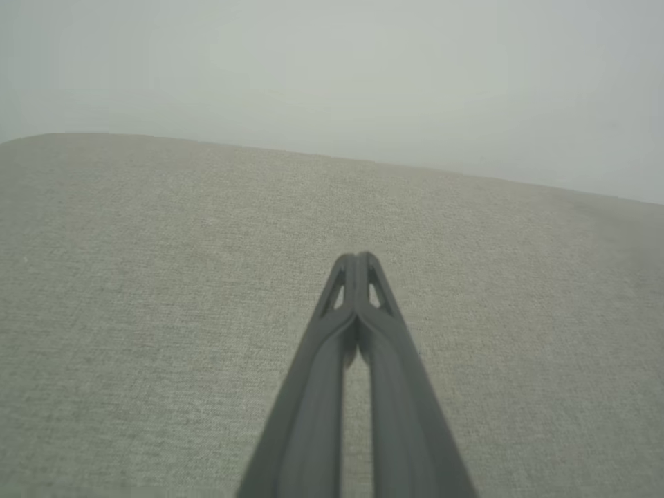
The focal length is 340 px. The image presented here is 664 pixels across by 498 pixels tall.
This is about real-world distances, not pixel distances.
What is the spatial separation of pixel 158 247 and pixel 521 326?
28.0cm

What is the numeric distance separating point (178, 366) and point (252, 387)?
0.143 ft

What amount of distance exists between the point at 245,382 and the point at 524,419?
16.4cm

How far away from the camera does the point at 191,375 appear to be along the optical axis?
199 millimetres

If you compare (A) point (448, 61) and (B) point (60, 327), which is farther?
(A) point (448, 61)

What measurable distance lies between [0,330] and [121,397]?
9.4cm

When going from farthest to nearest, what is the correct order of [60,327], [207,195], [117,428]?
[207,195], [60,327], [117,428]

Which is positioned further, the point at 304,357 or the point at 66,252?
the point at 66,252

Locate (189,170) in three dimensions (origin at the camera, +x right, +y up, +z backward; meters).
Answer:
(-0.154, 0.086, -0.384)

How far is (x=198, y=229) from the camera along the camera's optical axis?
29.6 centimetres

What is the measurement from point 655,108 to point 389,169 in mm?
569

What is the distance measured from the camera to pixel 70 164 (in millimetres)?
379

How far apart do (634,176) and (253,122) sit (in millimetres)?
791

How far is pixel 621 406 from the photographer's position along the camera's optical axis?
0.653ft

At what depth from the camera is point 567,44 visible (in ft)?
1.659

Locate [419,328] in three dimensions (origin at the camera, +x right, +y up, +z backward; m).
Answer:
(0.060, -0.055, -0.232)

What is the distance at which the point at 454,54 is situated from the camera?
20.83 inches

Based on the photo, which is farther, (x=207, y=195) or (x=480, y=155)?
(x=480, y=155)

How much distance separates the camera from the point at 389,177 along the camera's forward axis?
42.7 cm

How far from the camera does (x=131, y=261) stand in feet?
0.863

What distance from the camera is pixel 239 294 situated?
0.800ft

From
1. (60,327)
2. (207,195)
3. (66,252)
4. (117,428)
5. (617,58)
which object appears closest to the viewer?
(117,428)

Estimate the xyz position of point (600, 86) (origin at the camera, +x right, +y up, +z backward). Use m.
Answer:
(0.483, 0.294, -0.541)
